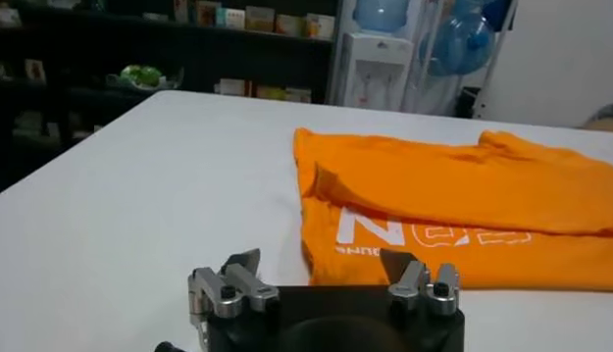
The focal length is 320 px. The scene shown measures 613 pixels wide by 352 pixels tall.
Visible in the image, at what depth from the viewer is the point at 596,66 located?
6.291 ft

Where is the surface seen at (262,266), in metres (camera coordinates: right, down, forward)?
(-0.033, 0.067, 0.240)

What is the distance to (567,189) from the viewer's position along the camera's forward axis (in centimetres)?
40.9

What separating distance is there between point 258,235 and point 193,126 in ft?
0.890

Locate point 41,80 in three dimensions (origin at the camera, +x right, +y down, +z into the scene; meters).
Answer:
(-1.406, -0.503, 1.708)

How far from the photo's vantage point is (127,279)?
0.215 m

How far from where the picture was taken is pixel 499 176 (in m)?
0.430

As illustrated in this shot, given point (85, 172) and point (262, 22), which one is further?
point (262, 22)

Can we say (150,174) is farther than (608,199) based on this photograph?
No

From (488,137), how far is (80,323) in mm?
572

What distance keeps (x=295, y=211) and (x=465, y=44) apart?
149.0 centimetres

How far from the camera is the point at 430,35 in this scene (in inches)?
61.80

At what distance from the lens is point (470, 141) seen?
55.2 centimetres

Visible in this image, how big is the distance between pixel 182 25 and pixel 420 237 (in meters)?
1.623

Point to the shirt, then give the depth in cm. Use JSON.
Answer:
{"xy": [453, 187], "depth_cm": 38.3}

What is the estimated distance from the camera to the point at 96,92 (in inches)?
64.18

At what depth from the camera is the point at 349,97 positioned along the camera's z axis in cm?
160.5

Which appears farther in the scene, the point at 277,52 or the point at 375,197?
the point at 277,52
